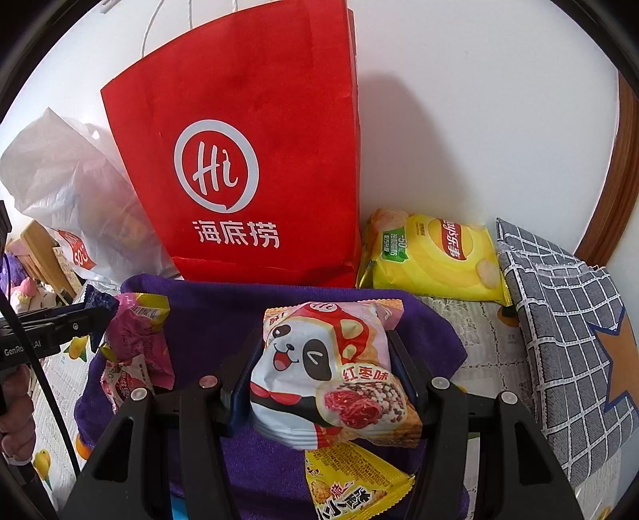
<question>Depth to point <419, 99>, please. Use a full sentence.</question>
<answer>Seen from the camera, point <419, 99> lies at a depth of 205mm.</answer>
<question>Depth to point <413, 389>, please. Use a full sentence.</question>
<answer>Seen from the camera, point <413, 389> lies at a depth of 71mm.</answer>
<question>Depth to point <417, 409>, please. Use a full sentence.</question>
<answer>Seen from the camera, point <417, 409> lies at a depth of 66mm.</answer>
<question>Depth to point <204, 75>, please. Use a full sentence.</question>
<answer>Seen from the camera, point <204, 75> lies at a depth of 112mm.</answer>
<question>Depth to point <253, 93>, please. Use a full sentence.</question>
<answer>Seen from the camera, point <253, 93> lies at a depth of 122mm.</answer>
